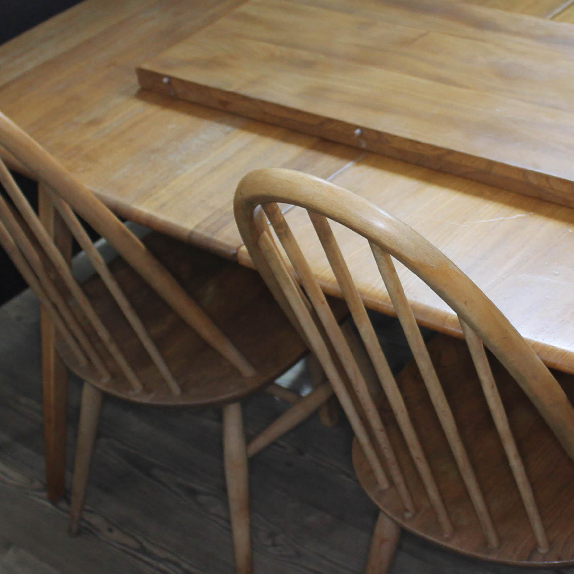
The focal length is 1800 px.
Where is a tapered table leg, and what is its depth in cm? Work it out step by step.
Position in the image: (53, 376)
Endpoints: (42, 189), (55, 502)
Size in the image = sqrt((55 - 42)^2 + (502 - 189)^2) = 313 px
Actual size: about 45.3 cm
Distance from the camera = focal length * actual size / size in the image = 1800 * 45.3 / 313 = 260.5 cm
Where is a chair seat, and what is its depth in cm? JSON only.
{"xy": [544, 464], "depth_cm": 213.8}
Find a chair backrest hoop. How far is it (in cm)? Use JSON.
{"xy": [451, 290], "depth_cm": 180.8}
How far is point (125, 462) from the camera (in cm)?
278.5
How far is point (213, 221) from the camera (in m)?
2.119
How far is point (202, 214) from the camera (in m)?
2.135
